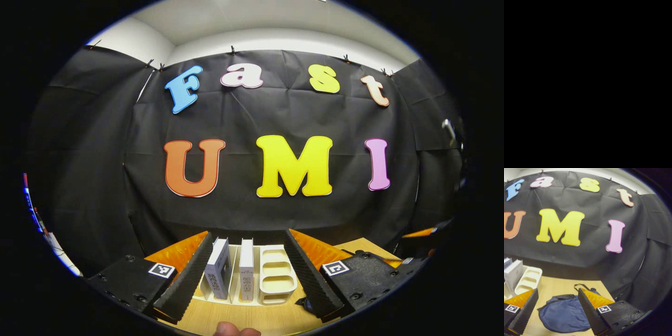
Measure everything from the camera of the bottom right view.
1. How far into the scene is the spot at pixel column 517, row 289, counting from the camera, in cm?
About 25.3 cm.
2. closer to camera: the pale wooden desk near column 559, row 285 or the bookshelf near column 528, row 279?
The bookshelf.
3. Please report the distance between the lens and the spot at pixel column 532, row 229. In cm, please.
About 54.6 cm.
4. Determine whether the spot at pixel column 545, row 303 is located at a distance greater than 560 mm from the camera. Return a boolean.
False
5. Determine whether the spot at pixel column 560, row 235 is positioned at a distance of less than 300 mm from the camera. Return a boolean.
False
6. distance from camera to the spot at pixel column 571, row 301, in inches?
About 16.5 in.
